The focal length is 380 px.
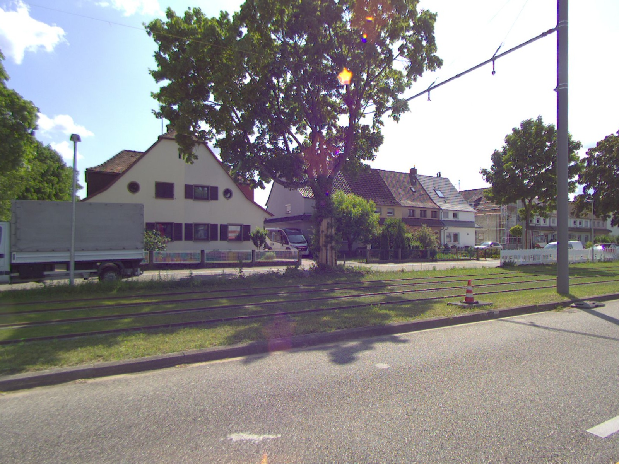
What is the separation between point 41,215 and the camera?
12276mm

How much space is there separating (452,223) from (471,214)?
13.3ft

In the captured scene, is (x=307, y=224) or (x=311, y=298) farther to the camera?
(x=307, y=224)

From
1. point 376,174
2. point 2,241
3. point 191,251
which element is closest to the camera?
point 2,241

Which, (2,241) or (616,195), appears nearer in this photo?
(2,241)

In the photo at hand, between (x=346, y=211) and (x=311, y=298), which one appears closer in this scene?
(x=311, y=298)

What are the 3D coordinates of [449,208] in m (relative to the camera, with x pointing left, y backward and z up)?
(-17.87, -48.16, 2.87)

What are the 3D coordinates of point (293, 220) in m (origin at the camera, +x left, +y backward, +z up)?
(1.57, -38.69, 1.08)

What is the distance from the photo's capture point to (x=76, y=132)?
11.9 metres

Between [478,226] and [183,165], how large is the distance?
43920 mm

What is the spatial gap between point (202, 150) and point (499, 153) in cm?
2227

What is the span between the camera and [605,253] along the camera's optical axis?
99.5ft

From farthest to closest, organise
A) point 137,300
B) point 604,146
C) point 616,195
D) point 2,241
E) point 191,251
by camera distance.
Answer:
point 604,146
point 616,195
point 191,251
point 2,241
point 137,300

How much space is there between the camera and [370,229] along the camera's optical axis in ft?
115

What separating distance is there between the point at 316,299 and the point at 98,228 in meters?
8.19

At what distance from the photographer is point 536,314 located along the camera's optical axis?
8.11 meters

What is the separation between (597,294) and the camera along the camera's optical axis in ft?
34.3

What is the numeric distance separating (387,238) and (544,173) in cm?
1337

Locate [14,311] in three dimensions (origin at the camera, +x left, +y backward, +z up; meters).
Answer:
(6.27, -8.20, -1.62)

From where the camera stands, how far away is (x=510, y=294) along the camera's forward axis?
9.88 m

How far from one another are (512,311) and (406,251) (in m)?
25.6

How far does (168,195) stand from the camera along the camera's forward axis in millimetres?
27323

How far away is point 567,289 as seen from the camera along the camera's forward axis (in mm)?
10870
